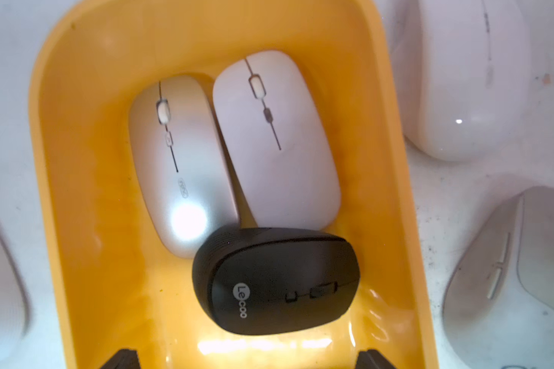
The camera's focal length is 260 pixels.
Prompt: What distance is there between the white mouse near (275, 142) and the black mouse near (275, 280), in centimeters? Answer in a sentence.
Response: The 3D distance between the white mouse near (275, 142) and the black mouse near (275, 280) comes to 7.7 centimeters.

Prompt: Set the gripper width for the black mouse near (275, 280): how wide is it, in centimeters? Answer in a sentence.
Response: The real width of the black mouse near (275, 280) is roughly 5.8 centimeters.

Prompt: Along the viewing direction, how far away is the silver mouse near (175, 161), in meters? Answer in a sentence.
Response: Along the camera's viewing axis, the silver mouse near (175, 161) is 0.156 meters out.

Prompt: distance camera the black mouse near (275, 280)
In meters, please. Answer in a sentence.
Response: The black mouse near (275, 280) appears at a camera distance of 0.139 meters.

